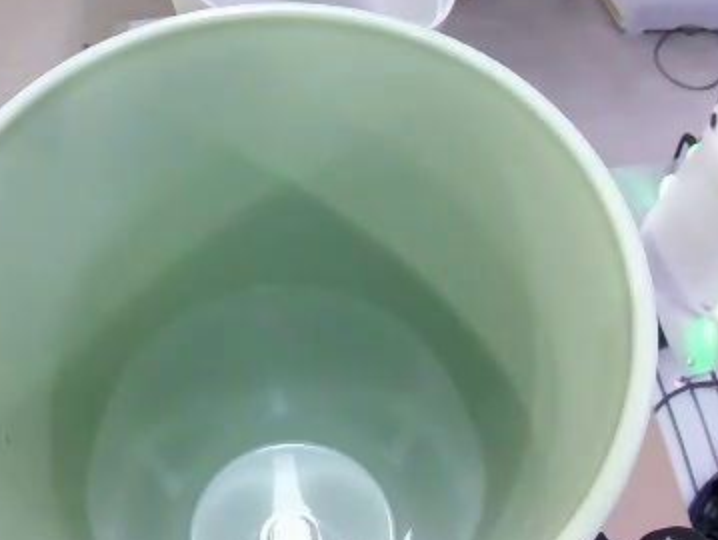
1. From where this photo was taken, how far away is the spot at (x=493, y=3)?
About 2095 mm
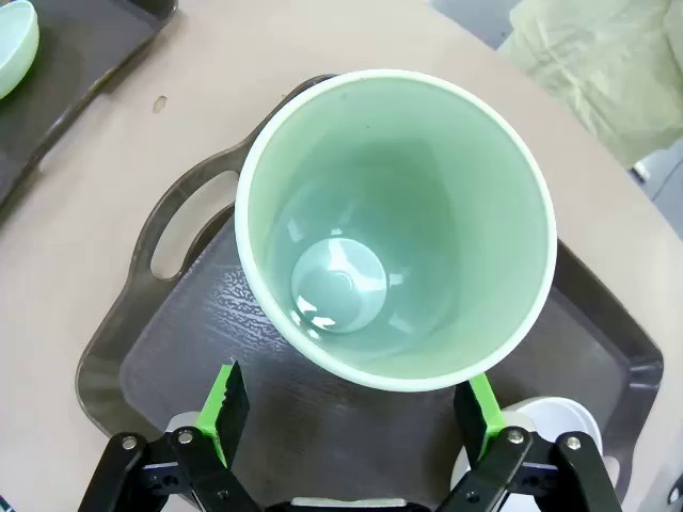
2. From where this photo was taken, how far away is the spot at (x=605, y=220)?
About 298 mm
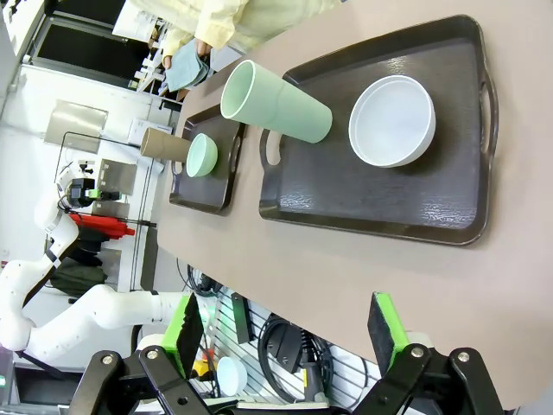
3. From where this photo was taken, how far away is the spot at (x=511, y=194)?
About 264 mm
